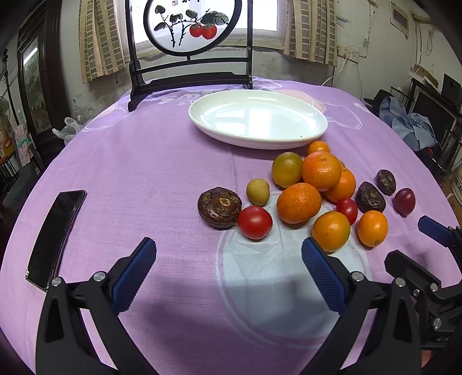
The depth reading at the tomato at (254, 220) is 151 mm.
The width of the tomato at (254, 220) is 31 mm.
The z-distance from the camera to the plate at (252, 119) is 322 mm.
